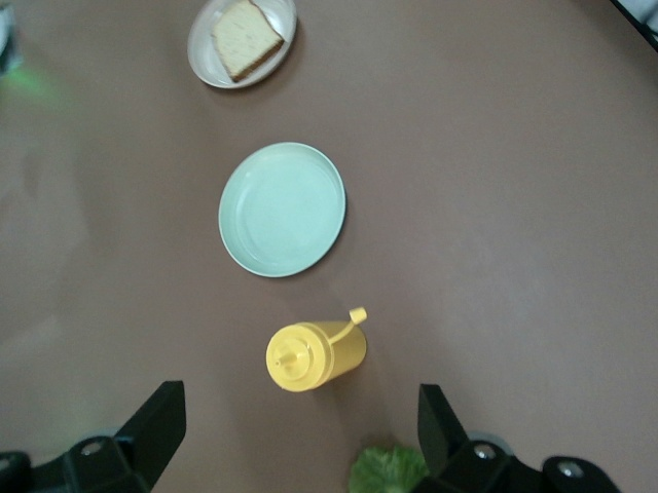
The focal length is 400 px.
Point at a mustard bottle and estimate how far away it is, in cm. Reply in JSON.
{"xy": [314, 354], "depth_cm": 36.9}
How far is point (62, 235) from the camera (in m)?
0.735
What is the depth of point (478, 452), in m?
0.103
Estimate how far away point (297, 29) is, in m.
0.650
